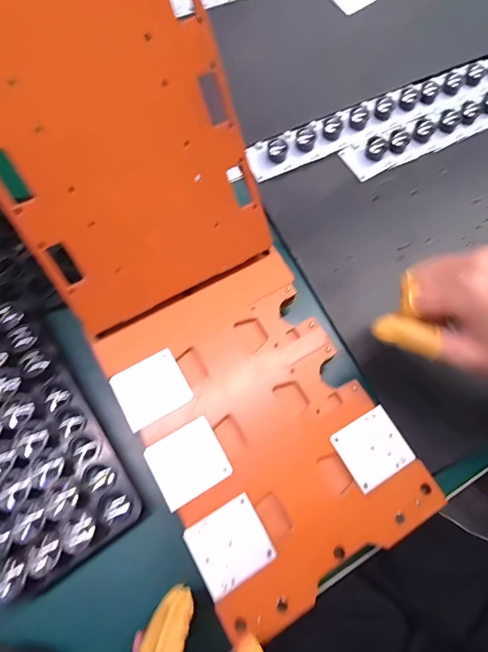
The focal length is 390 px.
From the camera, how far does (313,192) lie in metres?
0.39

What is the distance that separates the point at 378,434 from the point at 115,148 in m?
0.27

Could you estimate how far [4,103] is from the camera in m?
0.21

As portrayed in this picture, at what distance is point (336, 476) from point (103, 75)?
30.0 centimetres

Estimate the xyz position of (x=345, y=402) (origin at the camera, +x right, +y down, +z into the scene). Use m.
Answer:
(0.078, 0.059, 0.296)

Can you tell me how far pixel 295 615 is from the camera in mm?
249

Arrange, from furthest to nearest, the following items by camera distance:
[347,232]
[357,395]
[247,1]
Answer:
[247,1] > [347,232] > [357,395]

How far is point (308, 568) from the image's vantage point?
259 mm

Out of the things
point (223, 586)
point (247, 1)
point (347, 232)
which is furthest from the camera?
point (247, 1)

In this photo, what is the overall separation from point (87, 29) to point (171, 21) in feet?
0.16

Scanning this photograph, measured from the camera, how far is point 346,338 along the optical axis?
1.139ft

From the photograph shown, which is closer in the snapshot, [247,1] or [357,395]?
[357,395]

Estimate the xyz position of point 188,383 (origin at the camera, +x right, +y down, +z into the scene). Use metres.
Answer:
(-0.042, 0.044, 0.300)

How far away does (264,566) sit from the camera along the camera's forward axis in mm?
259

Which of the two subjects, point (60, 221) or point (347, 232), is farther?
point (347, 232)

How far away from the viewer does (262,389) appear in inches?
11.78

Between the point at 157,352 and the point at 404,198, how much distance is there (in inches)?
11.58

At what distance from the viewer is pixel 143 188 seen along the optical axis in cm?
26.8

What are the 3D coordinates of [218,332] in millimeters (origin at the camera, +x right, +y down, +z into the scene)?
(-20, 5, 314)

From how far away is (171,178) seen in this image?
10.73 inches

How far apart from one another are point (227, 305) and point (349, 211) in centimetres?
16.9

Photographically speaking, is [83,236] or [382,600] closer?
[83,236]

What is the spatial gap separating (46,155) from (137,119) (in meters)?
0.06
